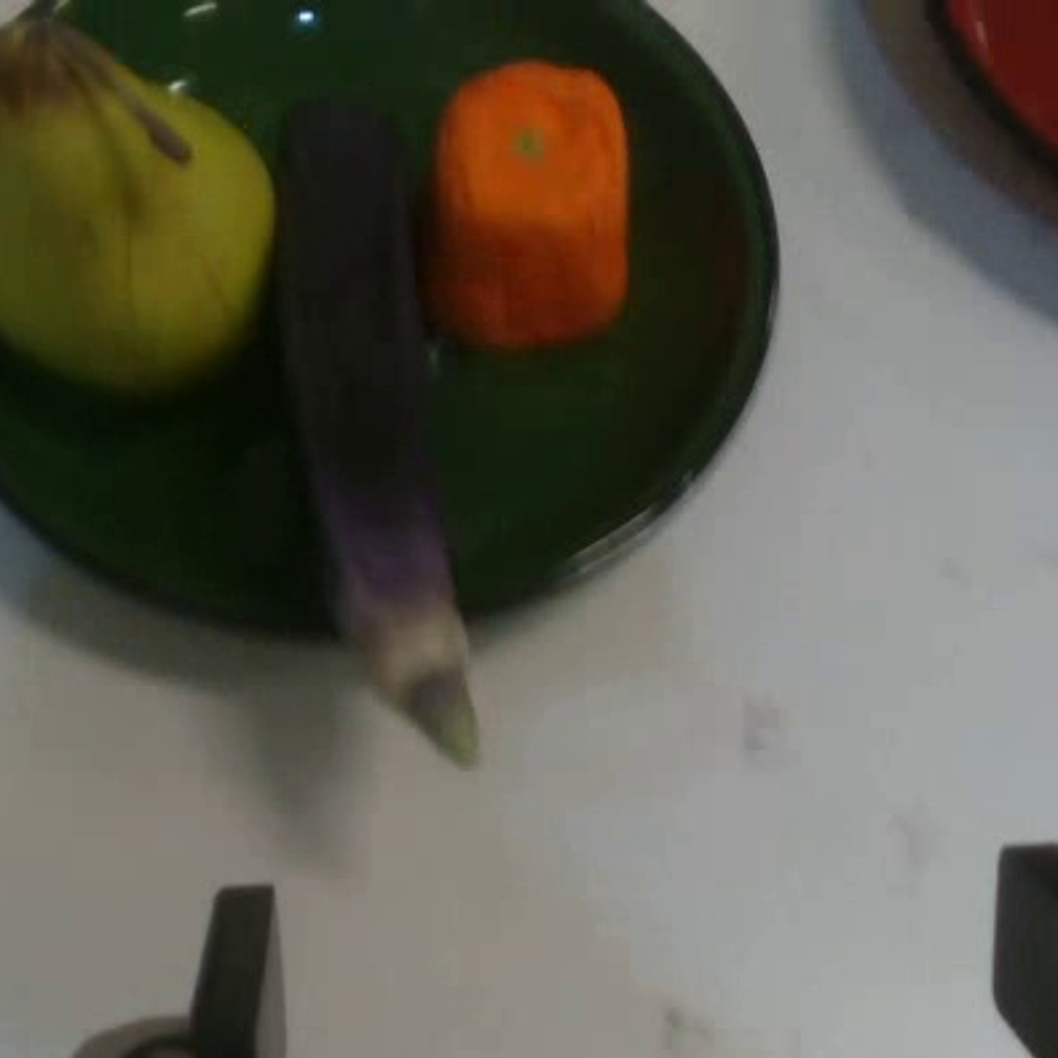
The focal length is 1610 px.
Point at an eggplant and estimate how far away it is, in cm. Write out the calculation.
Location: (357, 346)
Edge pixels: (302, 443), (427, 427)
Apparent size = sqrt((427 - 302)^2 + (443 - 427)^2) = 126 px
Real size ≈ 2.9 cm
Distance = focal length * real size / apparent size = 1610 * 2.9 / 126 = 37.1 cm
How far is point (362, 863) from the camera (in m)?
0.385
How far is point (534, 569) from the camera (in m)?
0.384
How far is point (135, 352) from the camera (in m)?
0.395
